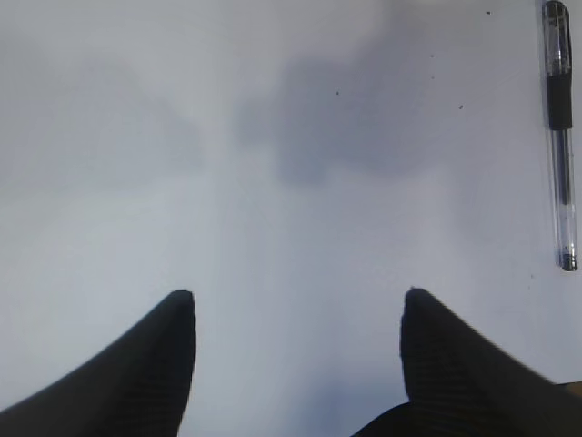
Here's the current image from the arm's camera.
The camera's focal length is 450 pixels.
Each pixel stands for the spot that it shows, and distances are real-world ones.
How much is the distance from the spot at (x=449, y=127) to the spot at (x=301, y=355)? Use a full sentence.

In the real scene, the spot at (x=449, y=127) and the spot at (x=301, y=355) are separated by 15.2 cm, point to point.

Depth of the spot at (x=416, y=150) from the viewer? Use a full sentence.

The distance from the camera to the spot at (x=416, y=150) is 24.7 cm.

Is the spot at (x=562, y=371) more distant from the camera than 54 cm?

nope

Let me know the depth of the spot at (x=191, y=412). Use a full sentence.

From where the picture was taken, the spot at (x=191, y=412) is about 24.8 cm away.

